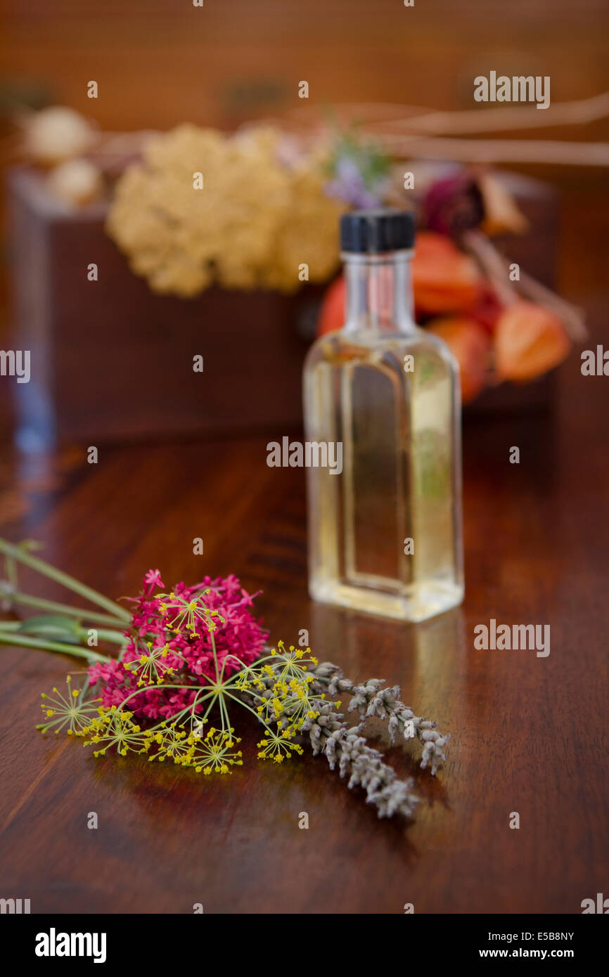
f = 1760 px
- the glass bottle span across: 2.2 inches
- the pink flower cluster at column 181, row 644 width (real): 2.3 inches
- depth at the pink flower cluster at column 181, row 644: 21.6 inches
